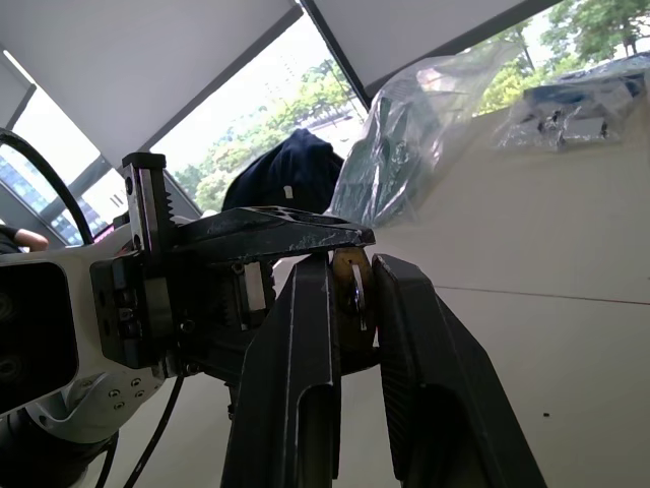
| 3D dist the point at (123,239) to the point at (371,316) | 4.5 inches |
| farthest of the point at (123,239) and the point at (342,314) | The point at (123,239) |
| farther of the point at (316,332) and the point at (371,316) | The point at (371,316) |
